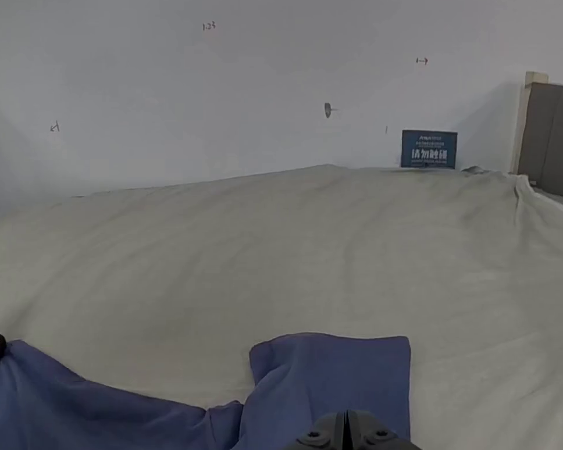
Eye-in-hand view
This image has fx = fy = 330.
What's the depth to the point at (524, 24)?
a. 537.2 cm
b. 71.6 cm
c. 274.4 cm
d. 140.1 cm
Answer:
b. 71.6 cm
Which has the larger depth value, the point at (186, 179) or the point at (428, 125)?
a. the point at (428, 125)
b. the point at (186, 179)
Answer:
b. the point at (186, 179)
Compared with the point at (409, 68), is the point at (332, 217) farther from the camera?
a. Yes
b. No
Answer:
b. No
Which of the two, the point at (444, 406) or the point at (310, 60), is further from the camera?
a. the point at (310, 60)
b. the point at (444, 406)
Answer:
a. the point at (310, 60)
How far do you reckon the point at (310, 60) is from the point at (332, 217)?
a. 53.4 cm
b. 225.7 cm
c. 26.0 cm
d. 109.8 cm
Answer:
a. 53.4 cm
